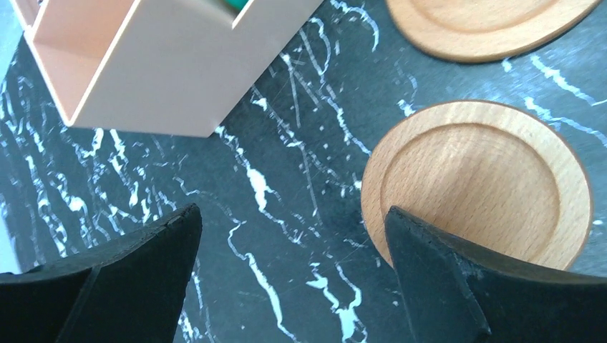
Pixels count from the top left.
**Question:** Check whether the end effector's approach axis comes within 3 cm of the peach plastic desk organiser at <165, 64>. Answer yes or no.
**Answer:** No.

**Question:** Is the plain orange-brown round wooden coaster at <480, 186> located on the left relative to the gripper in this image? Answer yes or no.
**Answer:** No.

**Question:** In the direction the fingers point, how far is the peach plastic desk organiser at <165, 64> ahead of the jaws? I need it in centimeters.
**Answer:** 5.3 cm.

